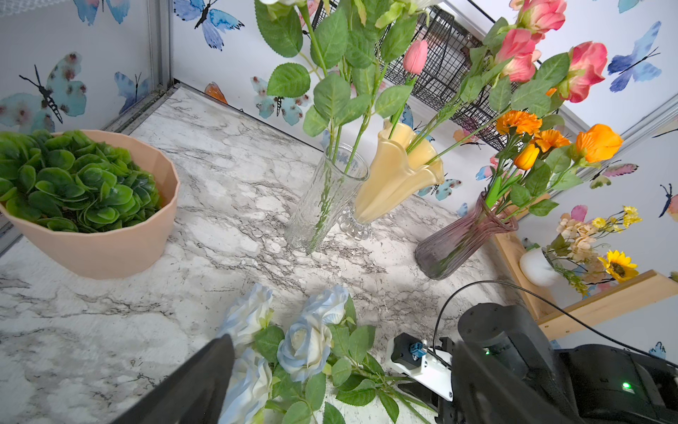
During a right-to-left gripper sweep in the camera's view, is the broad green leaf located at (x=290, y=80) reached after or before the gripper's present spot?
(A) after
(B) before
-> A
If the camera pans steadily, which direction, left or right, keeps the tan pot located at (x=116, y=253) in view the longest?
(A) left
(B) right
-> A
